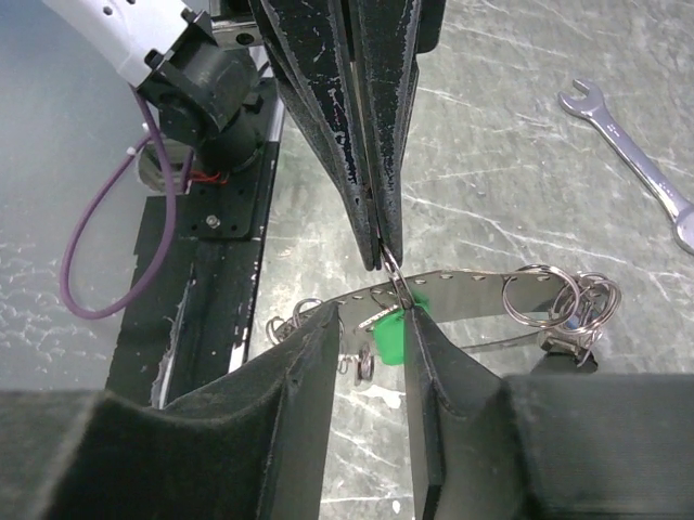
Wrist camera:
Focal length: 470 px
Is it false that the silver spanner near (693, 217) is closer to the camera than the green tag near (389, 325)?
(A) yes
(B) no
A
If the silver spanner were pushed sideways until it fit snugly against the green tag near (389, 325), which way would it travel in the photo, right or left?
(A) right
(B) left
B
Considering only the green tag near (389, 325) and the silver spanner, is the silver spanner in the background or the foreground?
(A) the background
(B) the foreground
A
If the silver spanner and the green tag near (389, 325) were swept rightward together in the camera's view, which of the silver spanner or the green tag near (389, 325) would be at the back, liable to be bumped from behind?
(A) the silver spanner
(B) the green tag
B
